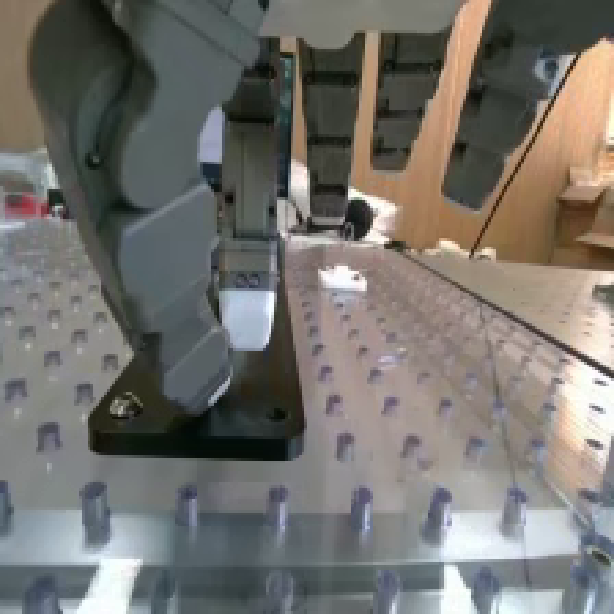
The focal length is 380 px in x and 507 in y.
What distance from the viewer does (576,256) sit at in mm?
2781

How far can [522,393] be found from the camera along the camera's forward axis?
18.3cm

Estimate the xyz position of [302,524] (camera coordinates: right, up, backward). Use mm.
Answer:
(-2, -45, -101)

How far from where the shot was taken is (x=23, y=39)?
2353 millimetres

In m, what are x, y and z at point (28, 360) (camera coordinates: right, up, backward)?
(-0.124, -0.018, -0.164)

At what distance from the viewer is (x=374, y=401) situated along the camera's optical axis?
16.3cm

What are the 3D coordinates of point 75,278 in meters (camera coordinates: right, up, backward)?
(-0.176, 0.015, -0.278)

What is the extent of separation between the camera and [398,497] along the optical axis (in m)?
0.11

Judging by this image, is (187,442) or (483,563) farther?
(187,442)

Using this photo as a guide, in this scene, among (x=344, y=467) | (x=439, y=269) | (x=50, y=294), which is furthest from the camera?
(x=439, y=269)

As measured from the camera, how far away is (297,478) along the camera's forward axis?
11.7 centimetres

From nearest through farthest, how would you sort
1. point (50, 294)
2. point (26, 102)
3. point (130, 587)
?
point (130, 587) → point (50, 294) → point (26, 102)

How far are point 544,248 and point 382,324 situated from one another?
10.802 ft

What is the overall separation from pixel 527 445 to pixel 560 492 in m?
0.02

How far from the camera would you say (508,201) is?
2.88 m

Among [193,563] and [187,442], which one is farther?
[187,442]

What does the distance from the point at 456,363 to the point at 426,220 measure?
8.987ft

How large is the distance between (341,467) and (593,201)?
130.69 inches

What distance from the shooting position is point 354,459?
5.02 inches

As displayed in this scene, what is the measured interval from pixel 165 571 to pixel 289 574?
0.093 ft

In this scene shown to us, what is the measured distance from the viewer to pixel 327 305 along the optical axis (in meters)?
0.28

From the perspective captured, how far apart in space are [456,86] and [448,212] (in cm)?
66.7
